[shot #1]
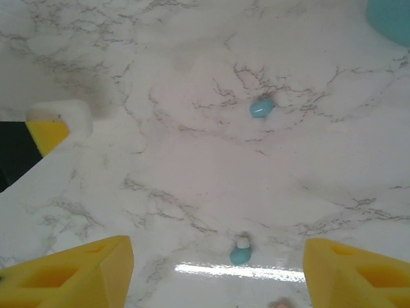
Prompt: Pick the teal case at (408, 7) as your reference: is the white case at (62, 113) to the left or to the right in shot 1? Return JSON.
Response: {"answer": "left"}

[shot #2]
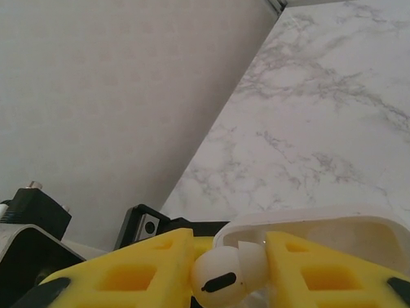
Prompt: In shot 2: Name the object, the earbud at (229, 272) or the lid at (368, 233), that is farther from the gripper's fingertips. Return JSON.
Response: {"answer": "lid"}

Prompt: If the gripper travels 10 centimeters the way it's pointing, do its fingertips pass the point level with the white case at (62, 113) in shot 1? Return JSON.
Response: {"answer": false}

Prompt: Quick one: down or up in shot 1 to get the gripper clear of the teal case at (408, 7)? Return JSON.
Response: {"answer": "down"}

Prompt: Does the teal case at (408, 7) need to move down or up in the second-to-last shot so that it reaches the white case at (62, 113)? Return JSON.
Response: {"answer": "down"}

